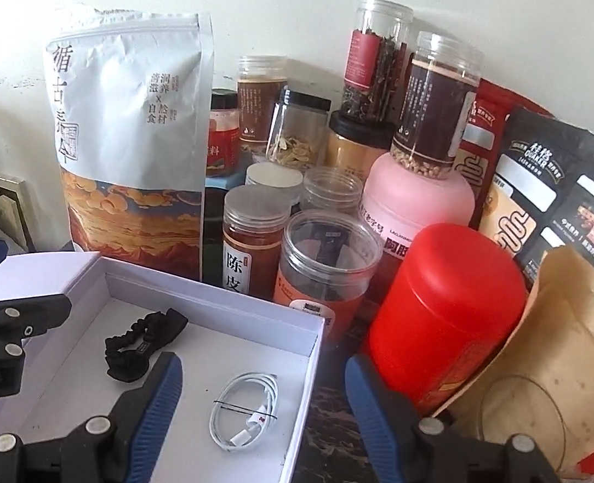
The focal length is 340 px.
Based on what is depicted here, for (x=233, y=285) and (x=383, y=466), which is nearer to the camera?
(x=383, y=466)

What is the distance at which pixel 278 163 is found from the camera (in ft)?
1.185

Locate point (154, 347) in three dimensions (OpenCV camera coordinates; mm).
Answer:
(-127, 95, 273)

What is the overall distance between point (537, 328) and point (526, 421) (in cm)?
7.7

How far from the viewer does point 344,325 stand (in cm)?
30.8

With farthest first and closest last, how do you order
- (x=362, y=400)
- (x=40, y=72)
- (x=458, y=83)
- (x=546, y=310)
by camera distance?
(x=40, y=72) > (x=458, y=83) > (x=546, y=310) > (x=362, y=400)

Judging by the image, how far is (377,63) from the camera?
0.306 meters

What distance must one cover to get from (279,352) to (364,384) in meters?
0.223

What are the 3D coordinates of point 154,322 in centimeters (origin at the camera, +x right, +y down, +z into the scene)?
(-13.0, 7.3, 28.3)

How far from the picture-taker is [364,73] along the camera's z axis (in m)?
0.315

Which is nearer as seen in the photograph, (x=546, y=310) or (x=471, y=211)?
(x=546, y=310)

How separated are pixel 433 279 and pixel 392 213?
0.089 metres

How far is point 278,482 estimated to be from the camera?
206 mm

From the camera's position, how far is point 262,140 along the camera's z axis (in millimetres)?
386

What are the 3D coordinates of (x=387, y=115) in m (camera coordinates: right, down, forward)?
(0.102, -0.141, 0.348)

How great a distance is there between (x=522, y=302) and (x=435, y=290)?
6.8 cm

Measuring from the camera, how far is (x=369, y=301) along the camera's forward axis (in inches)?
12.66

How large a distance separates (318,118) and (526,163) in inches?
8.60

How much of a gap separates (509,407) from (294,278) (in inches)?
8.28

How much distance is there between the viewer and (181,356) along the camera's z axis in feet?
0.922

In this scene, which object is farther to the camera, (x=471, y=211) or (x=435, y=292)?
(x=471, y=211)

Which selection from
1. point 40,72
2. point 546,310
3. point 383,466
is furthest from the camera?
point 40,72

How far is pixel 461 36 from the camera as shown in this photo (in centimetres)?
29.5
